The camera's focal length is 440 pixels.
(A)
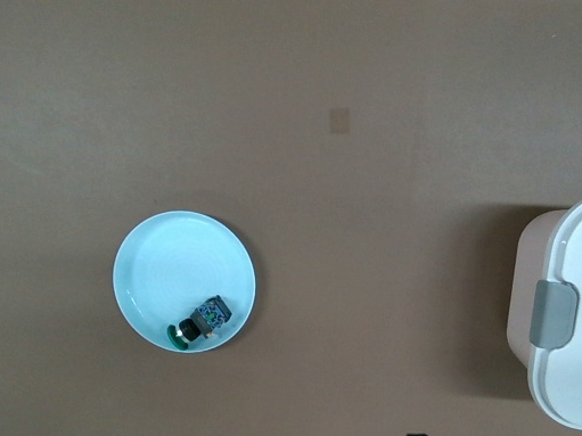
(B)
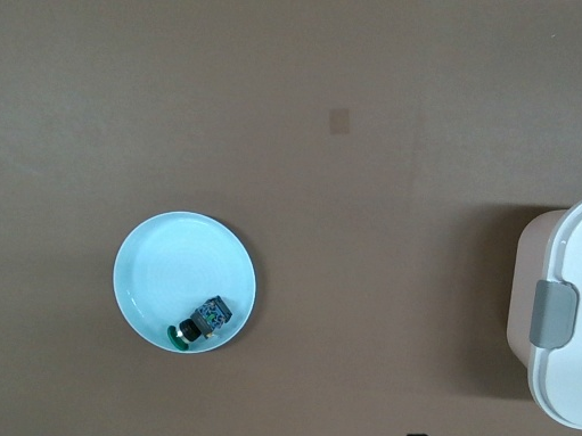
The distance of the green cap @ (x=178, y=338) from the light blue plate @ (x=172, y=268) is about 9 cm.
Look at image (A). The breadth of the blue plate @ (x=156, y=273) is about 19 cm.
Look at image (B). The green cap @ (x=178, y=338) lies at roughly 57 cm from the camera.
